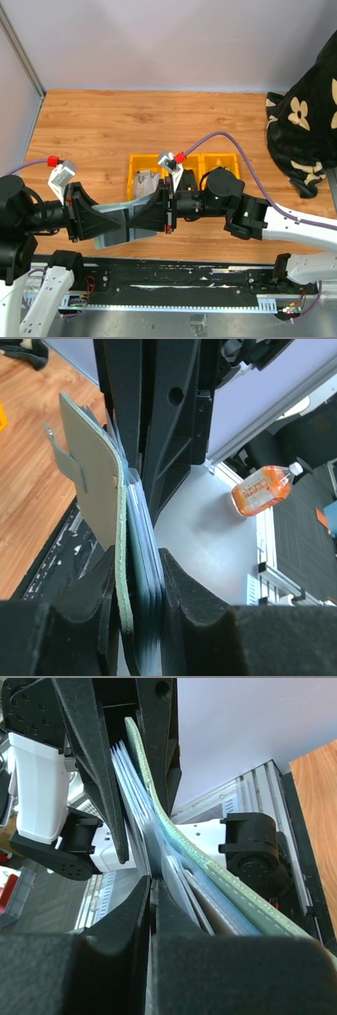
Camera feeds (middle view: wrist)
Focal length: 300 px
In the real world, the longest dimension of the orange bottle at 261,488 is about 20cm.
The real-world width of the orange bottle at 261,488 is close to 11cm.
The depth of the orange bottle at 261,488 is 83cm.
